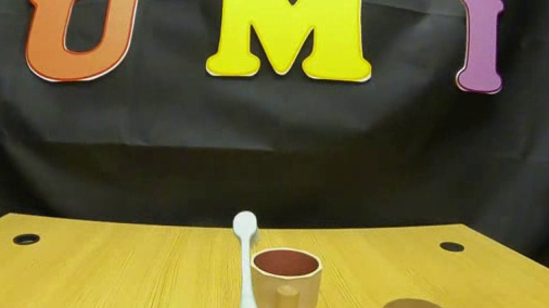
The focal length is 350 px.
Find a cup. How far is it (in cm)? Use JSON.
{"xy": [285, 283], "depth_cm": 30.9}
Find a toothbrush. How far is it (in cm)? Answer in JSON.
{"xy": [247, 303], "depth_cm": 15.0}
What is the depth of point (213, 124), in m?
0.673
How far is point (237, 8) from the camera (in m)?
0.635
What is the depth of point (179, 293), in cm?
42.1
